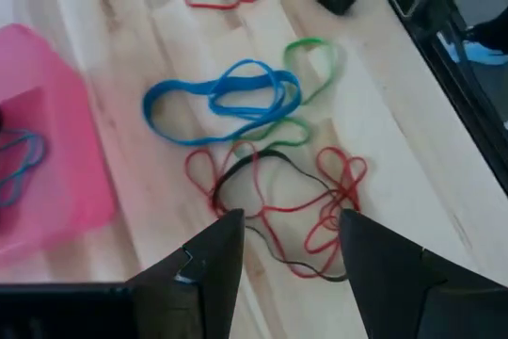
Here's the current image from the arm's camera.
Tool frame: the pink bin at (22, 76)'s up/down offset from the tool axis in mm?

42 millimetres up.

Looking at this frame, how far are the fingertips from the black strap at (266, 153) in mm?

About 172 millimetres.

Please estimate how far the pink bin at (22, 76) lies ahead of the gripper tips along its pointing axis. I need it in mm.

About 219 millimetres.

How far do I shift left or right to line up with the pink bin at (22, 76) in mm?

260 millimetres left.

